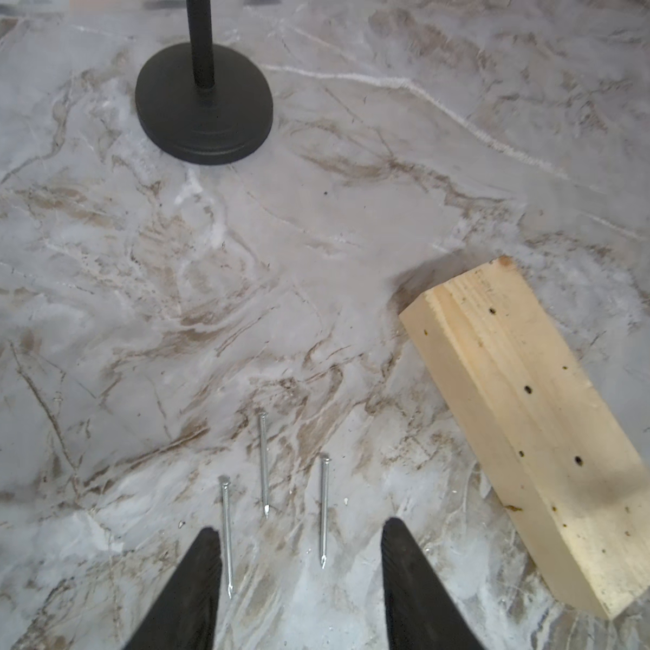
### Does the nails lie closer than 0.09 meters to the tips of the claw?
No.

### Does the block lie closer than 0.5 meters to the tips of the claw?
Yes.

